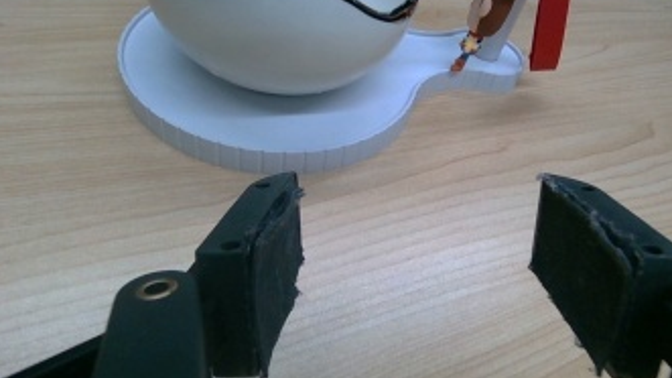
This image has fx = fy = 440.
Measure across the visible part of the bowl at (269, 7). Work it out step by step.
True span ≈ 11.5 cm
Opposite edges: (155, 16), (411, 16)
Span in the image = 411 − 155 = 256 px
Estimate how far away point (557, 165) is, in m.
0.267
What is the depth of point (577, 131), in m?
0.295
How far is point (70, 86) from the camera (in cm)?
22.7
